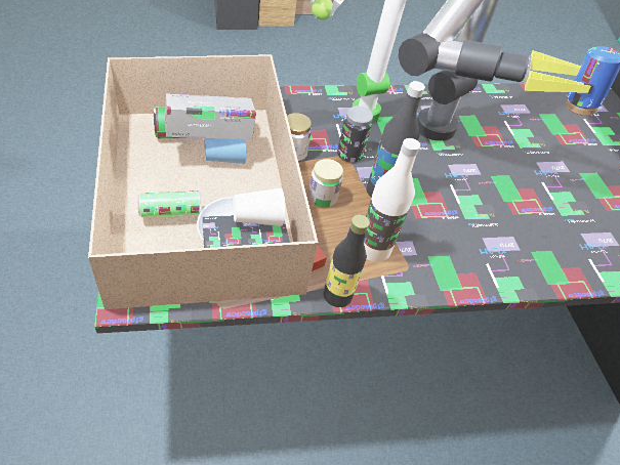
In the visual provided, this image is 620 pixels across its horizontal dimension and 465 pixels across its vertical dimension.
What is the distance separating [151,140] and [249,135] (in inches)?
10.81

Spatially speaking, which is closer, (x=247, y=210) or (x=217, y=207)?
(x=247, y=210)

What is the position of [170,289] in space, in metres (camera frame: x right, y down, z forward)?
(-0.264, 0.108, 0.999)

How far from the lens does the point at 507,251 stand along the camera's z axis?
1.25 m

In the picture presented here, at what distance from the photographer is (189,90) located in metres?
1.36

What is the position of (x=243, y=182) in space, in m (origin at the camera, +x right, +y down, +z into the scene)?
(-0.160, -0.119, 1.272)

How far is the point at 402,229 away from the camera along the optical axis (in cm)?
124.5

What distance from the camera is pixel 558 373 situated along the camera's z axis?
5.908 ft

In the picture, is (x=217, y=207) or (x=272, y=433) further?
(x=272, y=433)

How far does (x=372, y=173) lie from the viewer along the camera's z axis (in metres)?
1.26

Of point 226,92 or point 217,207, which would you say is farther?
point 226,92

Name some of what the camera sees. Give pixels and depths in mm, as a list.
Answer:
- jar (325, 182): 1196 mm
- bottle (390, 204): 1038 mm

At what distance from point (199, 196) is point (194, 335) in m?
0.71

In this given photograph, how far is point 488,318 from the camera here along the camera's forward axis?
1.90 meters

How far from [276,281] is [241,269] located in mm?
83

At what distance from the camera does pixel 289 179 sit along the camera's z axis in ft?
3.86

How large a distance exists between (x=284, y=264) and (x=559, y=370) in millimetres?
1221

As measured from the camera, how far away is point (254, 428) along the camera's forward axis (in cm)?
154.3
